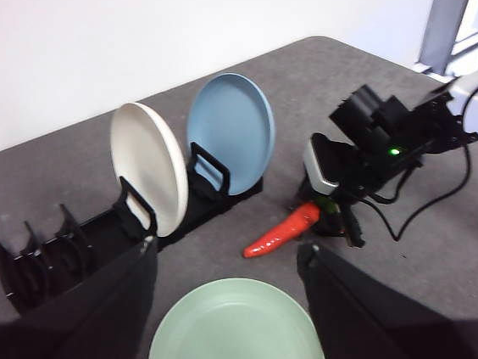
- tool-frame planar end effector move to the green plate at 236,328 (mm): right by 9; down by 290
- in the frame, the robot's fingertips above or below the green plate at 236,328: above
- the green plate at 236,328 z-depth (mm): 495
